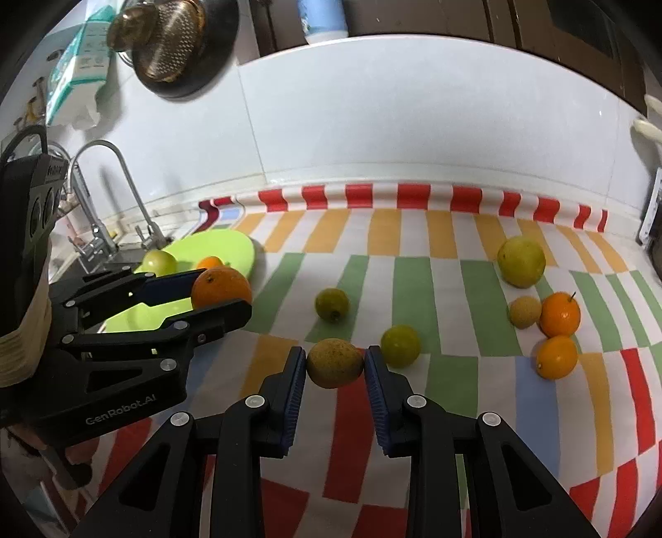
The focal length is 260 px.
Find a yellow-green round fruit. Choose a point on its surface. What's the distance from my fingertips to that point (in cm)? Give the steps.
Where the fingertips would meet: pixel (336, 355), depth ~ 12.9 cm
Yellow-green round fruit: pixel (334, 363), depth ~ 11.3 cm
Ahead = object depth - fingertip depth = 11.3 - 12.9 = -1.6 cm
Right of the fingertips ~ -0.1 cm
Down from the fingertips ~ -0.1 cm
Distance = sqrt(ahead**2 + right**2 + down**2) = sqrt((-1.6)**2 + (-0.1)**2 + (-0.1)**2) = 1.6 cm
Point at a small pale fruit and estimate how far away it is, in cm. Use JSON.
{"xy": [525, 311], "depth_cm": 16.1}
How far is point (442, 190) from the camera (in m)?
0.299
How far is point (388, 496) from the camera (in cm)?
10.6
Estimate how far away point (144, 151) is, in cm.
36.7
